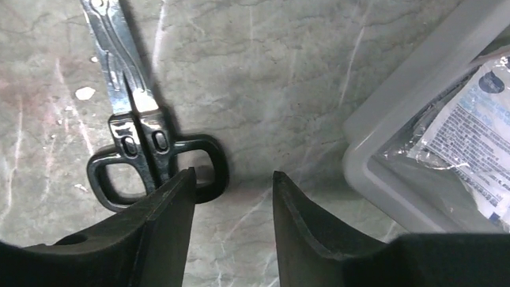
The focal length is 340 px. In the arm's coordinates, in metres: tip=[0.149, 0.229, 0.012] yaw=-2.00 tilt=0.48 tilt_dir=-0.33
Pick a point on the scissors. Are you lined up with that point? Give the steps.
Scissors: at (147, 146)
Where the gripper would land: (233, 171)
Offset right in the image ≈ -0.037 m
Offset up in the image ≈ 0.013 m
Image right, in the arm's axes = (cos(yaw), sin(yaw)) = (cos(-2.00), sin(-2.00)) = (-0.416, -0.909)
Image up, in the arm's axes = (-sin(yaw), cos(yaw)) = (0.909, -0.416)
Move = offset right × image right + offset up × image up = -0.037 × (-0.416, -0.909) + 0.013 × (0.909, -0.416) = (0.027, 0.028) m
New position = tip + move = (0.149, 0.229) + (0.027, 0.028) = (0.176, 0.257) m
Length of the move = √(0.027² + 0.028²) = 0.039 m
Lined up (within 0.02 m)? 0.039 ≥ 0.02, so no
